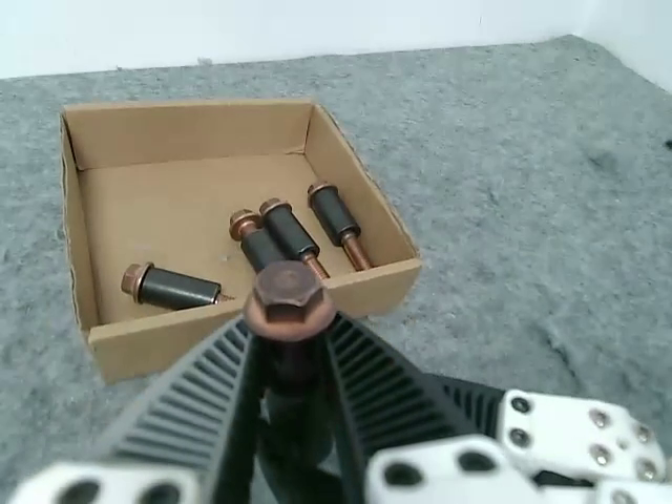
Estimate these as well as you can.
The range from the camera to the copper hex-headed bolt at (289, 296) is 10.3cm.
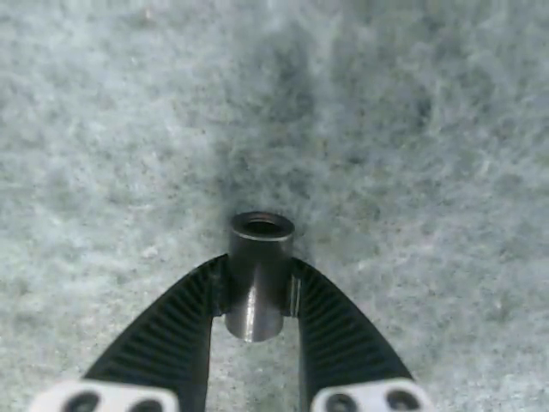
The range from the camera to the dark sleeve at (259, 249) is 10.5cm.
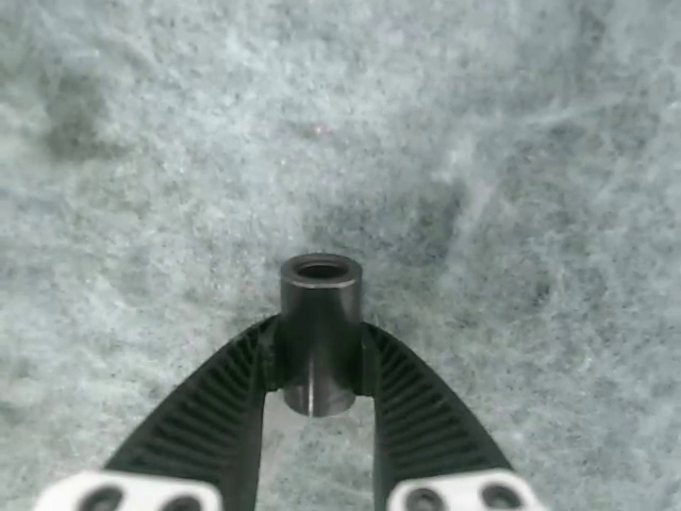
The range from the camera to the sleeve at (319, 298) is 10.7cm.
